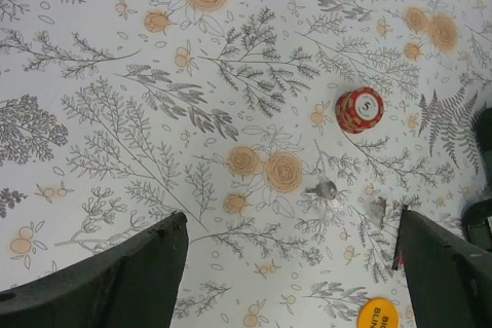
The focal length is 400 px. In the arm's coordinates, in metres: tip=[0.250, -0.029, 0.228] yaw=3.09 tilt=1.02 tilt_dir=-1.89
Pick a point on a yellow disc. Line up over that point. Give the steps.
Yellow disc: at (377, 321)
Spot straight below the gripper: (194, 219)
Error right in the picture: about 0.186 m
Error up in the picture: about -0.107 m
Picture right, in the arm's axes = (cos(yaw), sin(yaw)) = (cos(3.09), sin(3.09)) = (-0.999, 0.052)
Picture up, in the arm's axes = (-sin(yaw), cos(yaw)) = (-0.052, -0.999)
Move = error right * picture right + error up * picture up = 0.186 * (-0.999, 0.052) + (-0.107) * (-0.052, -0.999) = (-0.180, 0.117) m
New position = tip + move = (0.250, -0.029) + (-0.180, 0.117) = (0.070, 0.088) m
Distance to move = sqrt((-0.180)^2 + 0.117^2) = 0.215 m
Lined up to begin with (within 0.02 m)? 0.215 >= 0.02, so no
